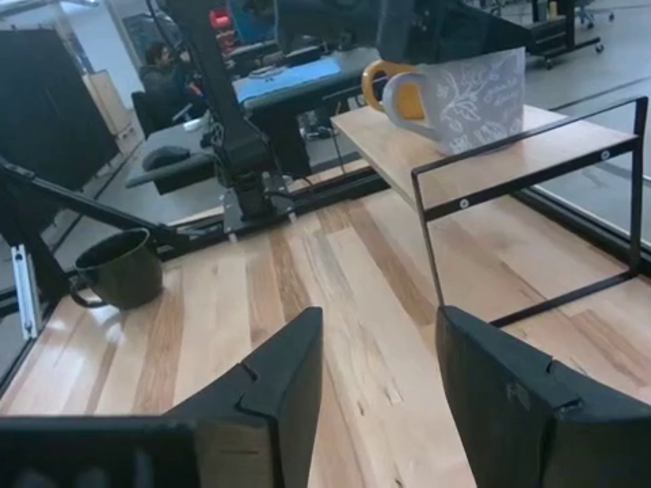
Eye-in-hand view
**Question:** Give me the range from the camera to the pale grey-white mug at [475, 92].
A. 70.1 centimeters
B. 38.2 centimeters
C. 128.5 centimeters
**Answer:** B. 38.2 centimeters

**Question:** Give an estimate of the distance between the glossy black mug at [118, 271] and the shelf at [514, 153].
A. 89.3 centimeters
B. 52.2 centimeters
**Answer:** B. 52.2 centimeters

**Question:** Is it the shelf at [514, 153] or the glossy black mug at [118, 271] that's closer to the camera?
A. the glossy black mug
B. the shelf
**Answer:** B. the shelf

**Question:** At what distance from the camera does point [87, 155] appear?
A. 1543.4 centimeters
B. 781.9 centimeters
C. 396.1 centimeters
**Answer:** C. 396.1 centimeters

